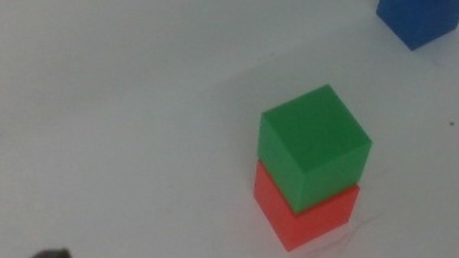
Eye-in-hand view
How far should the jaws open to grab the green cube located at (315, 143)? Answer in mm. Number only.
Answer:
66
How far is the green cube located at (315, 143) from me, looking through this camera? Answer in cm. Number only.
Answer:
43.9
